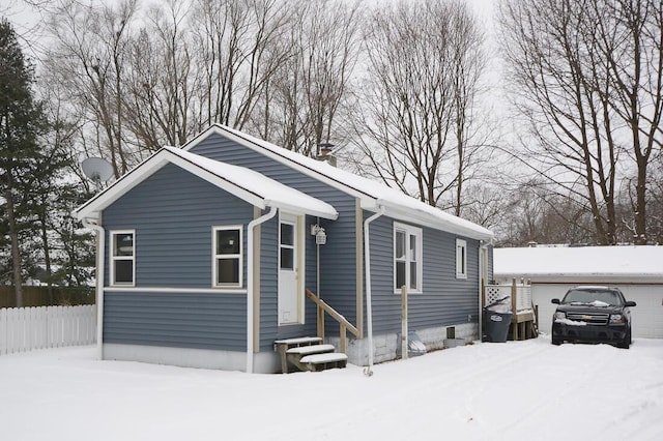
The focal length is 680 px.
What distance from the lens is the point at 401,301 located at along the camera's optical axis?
15.0m

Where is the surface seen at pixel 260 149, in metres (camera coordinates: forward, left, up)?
(14.36, 1.51, 1.51)

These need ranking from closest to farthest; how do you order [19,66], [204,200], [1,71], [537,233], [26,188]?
[1,71] → [19,66] → [204,200] → [26,188] → [537,233]

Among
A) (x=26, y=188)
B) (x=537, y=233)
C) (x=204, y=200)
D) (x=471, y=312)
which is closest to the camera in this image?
(x=204, y=200)

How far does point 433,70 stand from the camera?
30.7 metres

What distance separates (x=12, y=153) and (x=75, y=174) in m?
5.61

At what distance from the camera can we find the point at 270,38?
96.1 ft

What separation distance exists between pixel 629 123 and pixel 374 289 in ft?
63.8

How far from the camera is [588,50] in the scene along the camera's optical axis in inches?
1117

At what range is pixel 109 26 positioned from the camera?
2822 cm

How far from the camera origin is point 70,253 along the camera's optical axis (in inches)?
1058

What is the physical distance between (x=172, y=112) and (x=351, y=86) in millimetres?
8221

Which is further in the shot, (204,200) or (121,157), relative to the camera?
(121,157)

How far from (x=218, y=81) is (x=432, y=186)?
10.7 m

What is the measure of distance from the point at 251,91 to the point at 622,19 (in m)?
15.5

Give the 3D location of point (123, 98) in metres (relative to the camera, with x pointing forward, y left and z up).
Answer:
(28.27, 8.67, 5.08)

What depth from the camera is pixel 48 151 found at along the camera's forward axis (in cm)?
2653

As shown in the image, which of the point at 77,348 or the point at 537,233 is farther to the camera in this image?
the point at 537,233

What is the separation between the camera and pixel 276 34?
29406 mm

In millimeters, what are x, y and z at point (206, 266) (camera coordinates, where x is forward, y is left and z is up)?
(12258, 2260, -835)

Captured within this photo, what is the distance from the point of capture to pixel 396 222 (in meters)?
14.9

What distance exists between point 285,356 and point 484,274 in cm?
1141
